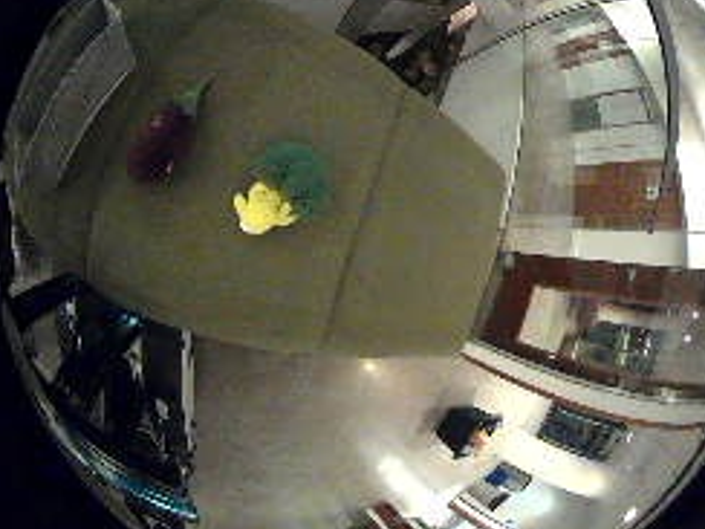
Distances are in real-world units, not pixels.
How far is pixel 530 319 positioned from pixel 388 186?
171.7 cm

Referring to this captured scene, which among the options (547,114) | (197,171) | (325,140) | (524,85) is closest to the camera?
(197,171)

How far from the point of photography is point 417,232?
21.63 inches

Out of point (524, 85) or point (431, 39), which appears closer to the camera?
point (524, 85)

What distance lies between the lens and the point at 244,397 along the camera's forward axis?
0.88 m

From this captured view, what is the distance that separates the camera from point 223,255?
378mm

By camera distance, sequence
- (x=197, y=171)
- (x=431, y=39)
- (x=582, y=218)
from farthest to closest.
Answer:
(x=431, y=39), (x=582, y=218), (x=197, y=171)

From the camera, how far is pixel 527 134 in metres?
1.49

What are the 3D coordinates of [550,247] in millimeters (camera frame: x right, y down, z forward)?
(1518, -76, 1233)

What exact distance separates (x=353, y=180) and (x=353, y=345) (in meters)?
0.39

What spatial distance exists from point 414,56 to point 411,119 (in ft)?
19.91

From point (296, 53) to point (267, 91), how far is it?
123 millimetres

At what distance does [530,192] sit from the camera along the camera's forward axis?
1.42 meters

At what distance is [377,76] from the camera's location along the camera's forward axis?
16.33 inches

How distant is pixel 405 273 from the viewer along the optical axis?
21.96 inches

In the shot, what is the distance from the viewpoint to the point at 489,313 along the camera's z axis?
1.52m

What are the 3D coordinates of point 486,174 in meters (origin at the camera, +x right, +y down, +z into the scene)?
(0.488, -0.319, 0.642)

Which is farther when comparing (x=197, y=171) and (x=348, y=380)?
(x=348, y=380)

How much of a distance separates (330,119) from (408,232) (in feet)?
1.09

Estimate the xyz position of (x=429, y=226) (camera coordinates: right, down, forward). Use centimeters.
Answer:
(21.1, -10.1, 56.3)

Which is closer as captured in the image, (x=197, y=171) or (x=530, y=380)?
(x=197, y=171)

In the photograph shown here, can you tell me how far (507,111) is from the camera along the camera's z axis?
1718 mm

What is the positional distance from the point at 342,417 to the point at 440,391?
2.635 ft
